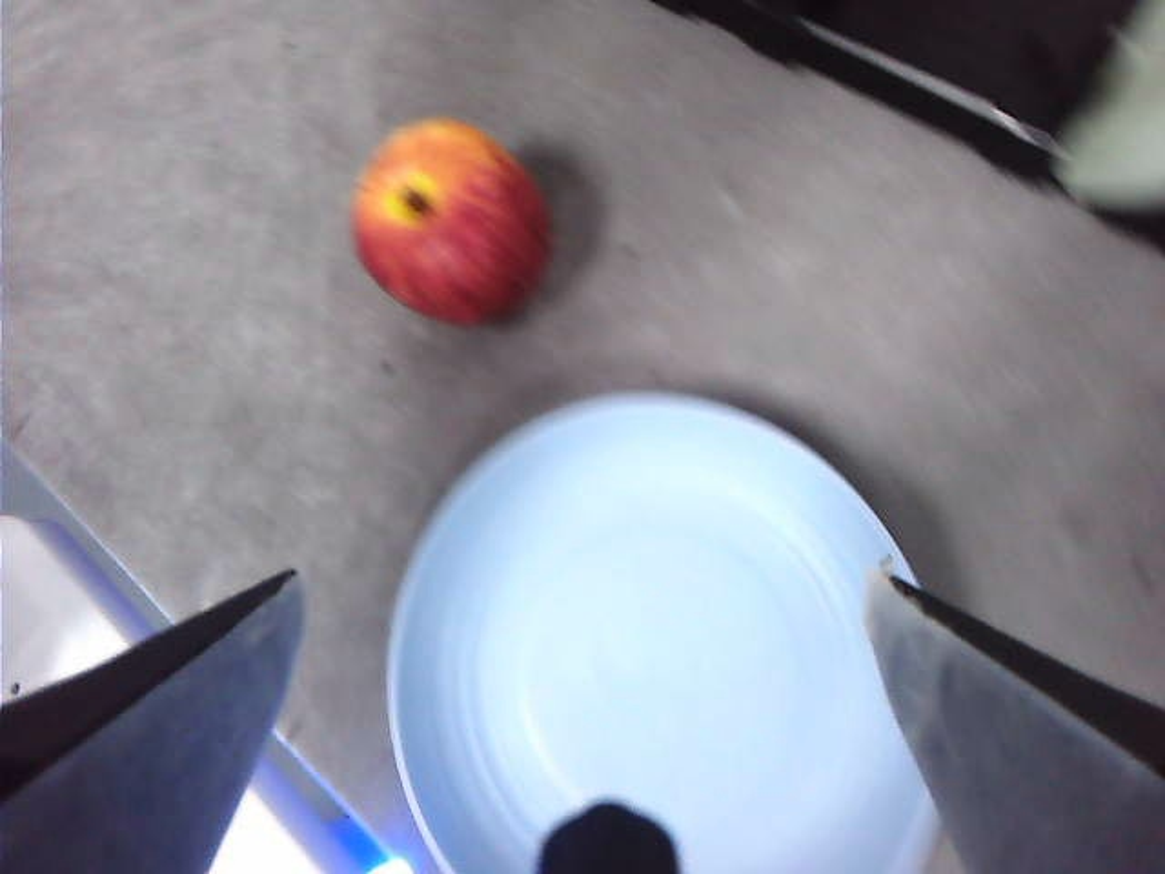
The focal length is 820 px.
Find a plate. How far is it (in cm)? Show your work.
Position in the image: (628, 618)
Opposite edges: (662, 396), (662, 825)
Size in the image = 825 - 396 = 429 px
True size ~ 15.7 cm
Distance = focal length * true size / size in the image = 820 * 15.7 / 429 = 30.0 cm
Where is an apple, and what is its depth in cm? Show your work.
Position in the image: (450, 219)
Opposite edges: (369, 163), (534, 286)
Size in the image = sqrt((534 - 369)**2 + (286 - 163)**2) = 206 px
True size ~ 7.6 cm
Distance = focal length * true size / size in the image = 820 * 7.6 / 206 = 30.3 cm
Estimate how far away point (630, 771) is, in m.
0.31
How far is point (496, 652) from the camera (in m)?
0.33
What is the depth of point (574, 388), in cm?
34.0
